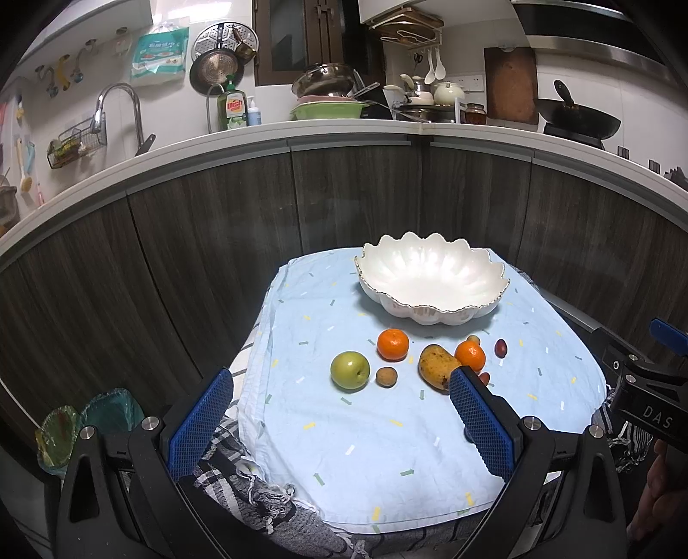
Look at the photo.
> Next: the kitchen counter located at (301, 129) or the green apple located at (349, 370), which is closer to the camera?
The green apple.
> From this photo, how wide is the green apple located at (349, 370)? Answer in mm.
49 millimetres.
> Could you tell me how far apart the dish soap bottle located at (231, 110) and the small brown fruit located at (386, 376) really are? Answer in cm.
101.3 centimetres.
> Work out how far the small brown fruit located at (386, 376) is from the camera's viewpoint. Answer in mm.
312 millimetres.
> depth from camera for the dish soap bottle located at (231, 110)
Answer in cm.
75.3 centimetres.
